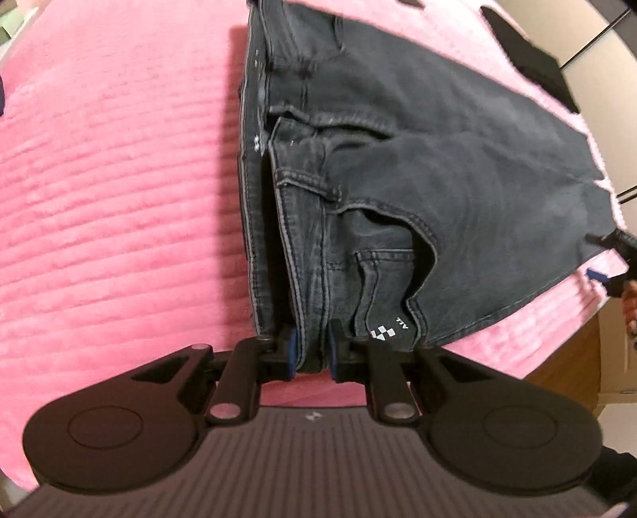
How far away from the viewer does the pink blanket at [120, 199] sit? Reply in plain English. Roughly 19.8 cm.
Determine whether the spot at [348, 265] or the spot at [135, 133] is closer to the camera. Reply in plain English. The spot at [348, 265] sits closer.
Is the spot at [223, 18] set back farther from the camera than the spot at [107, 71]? yes
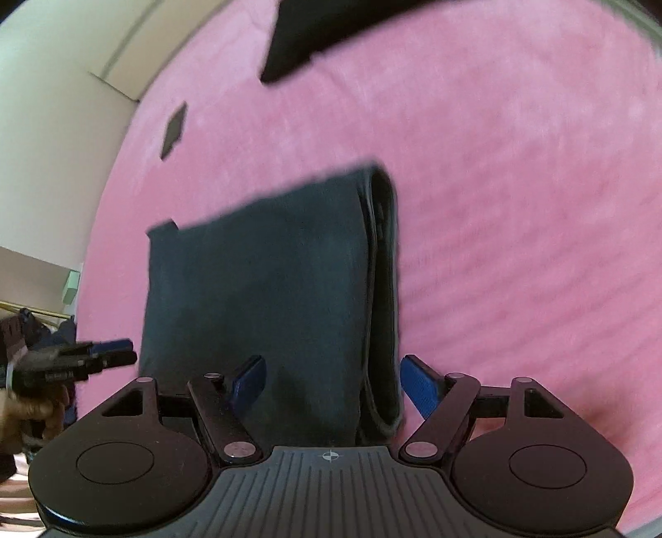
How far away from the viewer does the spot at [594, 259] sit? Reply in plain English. Roughly 12.4 cm.
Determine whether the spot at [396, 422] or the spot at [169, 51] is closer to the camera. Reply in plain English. The spot at [396, 422] sits closer.
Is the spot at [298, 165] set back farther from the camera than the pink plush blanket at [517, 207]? yes
